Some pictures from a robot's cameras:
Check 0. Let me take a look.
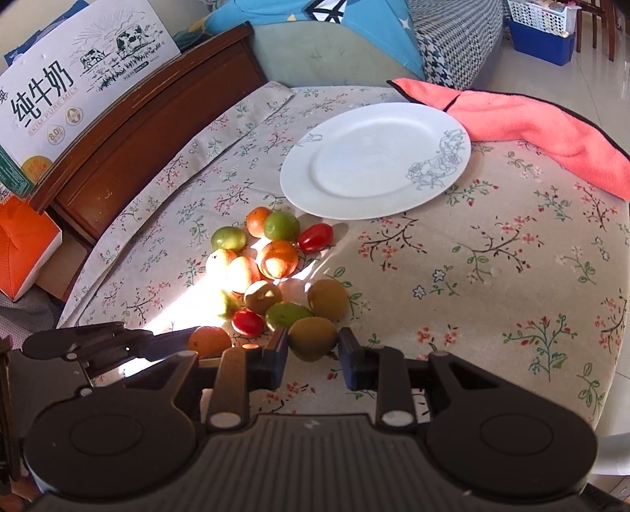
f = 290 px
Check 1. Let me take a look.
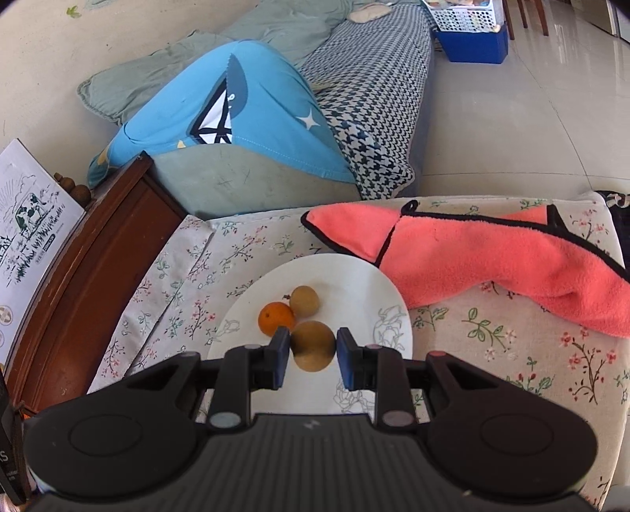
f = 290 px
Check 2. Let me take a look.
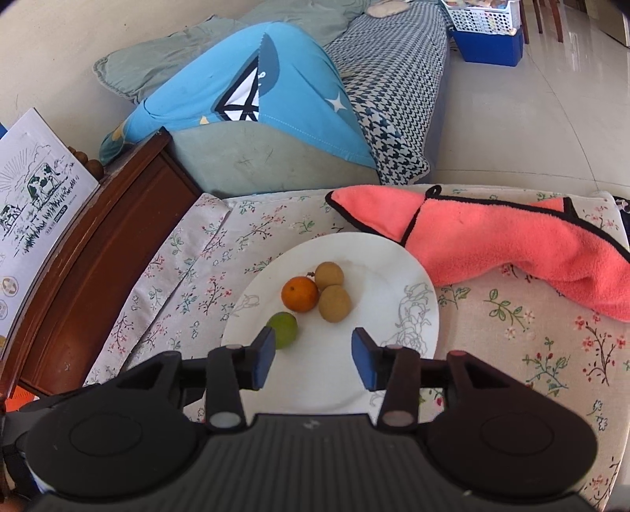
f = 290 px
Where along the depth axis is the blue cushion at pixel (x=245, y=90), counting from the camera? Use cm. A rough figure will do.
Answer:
30
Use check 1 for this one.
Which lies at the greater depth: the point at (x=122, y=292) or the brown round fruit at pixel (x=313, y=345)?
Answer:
point at (x=122, y=292)
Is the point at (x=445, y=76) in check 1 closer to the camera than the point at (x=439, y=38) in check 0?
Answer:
No
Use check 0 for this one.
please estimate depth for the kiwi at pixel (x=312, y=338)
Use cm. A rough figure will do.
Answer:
14
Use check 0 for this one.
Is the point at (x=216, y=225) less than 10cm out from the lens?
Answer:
No
